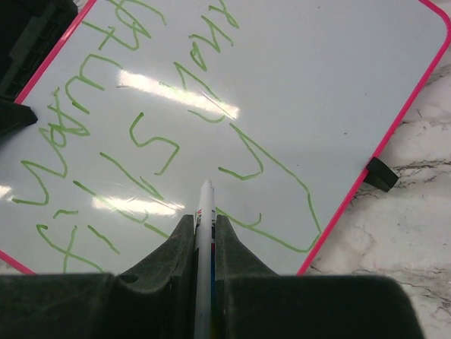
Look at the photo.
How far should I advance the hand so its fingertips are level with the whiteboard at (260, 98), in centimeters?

15.7 cm

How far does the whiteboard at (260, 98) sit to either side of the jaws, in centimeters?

4.5 cm to the right

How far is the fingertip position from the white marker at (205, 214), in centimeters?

0.8 cm

